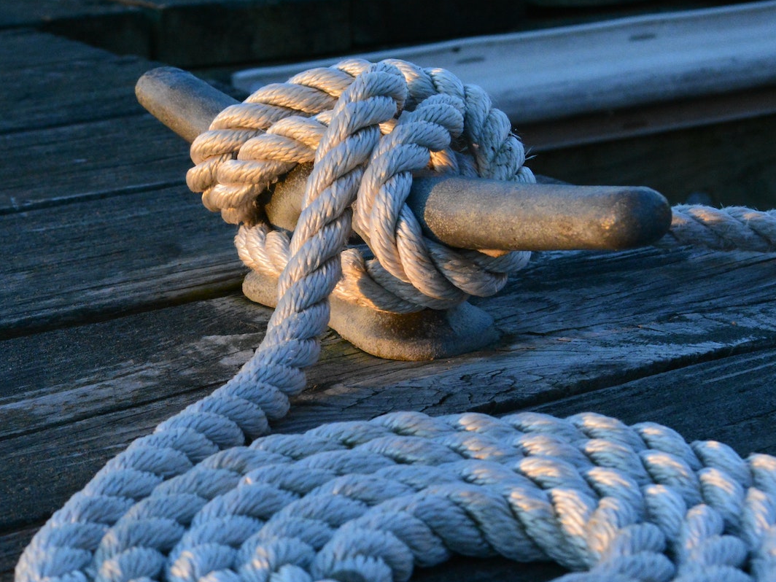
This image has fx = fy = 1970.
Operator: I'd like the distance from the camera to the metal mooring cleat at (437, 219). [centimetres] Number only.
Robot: 87.4
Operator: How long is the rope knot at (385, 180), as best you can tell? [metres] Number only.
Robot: 0.163
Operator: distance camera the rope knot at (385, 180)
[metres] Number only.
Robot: 0.884
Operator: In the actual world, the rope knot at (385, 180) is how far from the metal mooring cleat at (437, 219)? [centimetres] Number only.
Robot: 3.1
